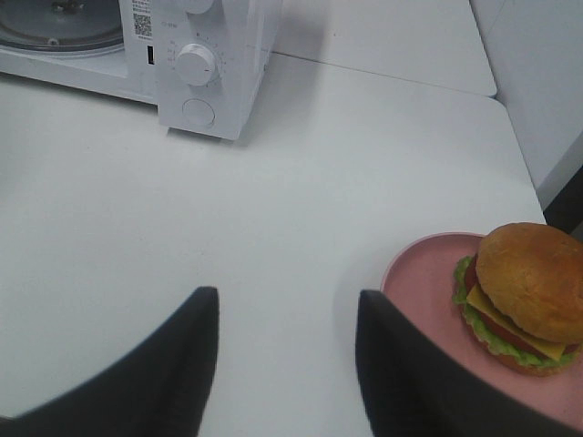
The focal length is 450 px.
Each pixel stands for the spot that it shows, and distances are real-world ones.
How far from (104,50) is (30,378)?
35.5 centimetres

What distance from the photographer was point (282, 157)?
0.53m

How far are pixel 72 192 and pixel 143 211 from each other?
7.6 centimetres

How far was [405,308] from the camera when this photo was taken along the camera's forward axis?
3.96 inches

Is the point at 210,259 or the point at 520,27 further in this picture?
the point at 520,27

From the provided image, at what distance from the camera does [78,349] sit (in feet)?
1.17

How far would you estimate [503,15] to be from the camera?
2.411 ft

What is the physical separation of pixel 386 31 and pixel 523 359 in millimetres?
558

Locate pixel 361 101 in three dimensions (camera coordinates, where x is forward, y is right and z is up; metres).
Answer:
(0.617, 0.094, 0.137)

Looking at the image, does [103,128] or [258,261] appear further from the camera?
[103,128]

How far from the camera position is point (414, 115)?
0.61 m

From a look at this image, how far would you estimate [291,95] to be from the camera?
61.2cm

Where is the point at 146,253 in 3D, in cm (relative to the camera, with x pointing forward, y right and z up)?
(42.2, -13.4, -4.7)

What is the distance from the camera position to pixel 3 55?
50.7 centimetres

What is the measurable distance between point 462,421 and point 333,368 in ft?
1.04

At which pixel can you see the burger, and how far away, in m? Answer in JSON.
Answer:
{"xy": [528, 295], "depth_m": 0.356}

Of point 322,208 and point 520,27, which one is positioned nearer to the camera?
point 322,208

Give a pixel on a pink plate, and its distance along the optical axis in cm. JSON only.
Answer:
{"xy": [421, 274], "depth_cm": 43.3}

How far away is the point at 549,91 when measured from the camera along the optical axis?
0.57m
